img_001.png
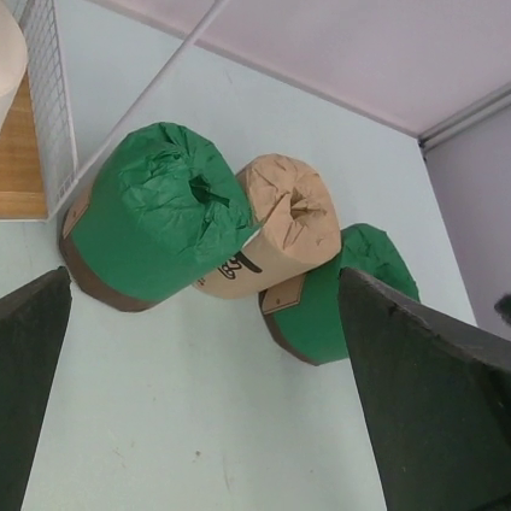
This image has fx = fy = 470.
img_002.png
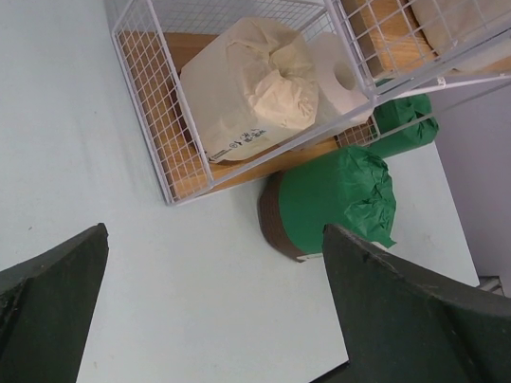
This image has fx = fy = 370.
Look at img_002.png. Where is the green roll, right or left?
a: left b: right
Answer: b
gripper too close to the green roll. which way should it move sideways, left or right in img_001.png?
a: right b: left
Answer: a
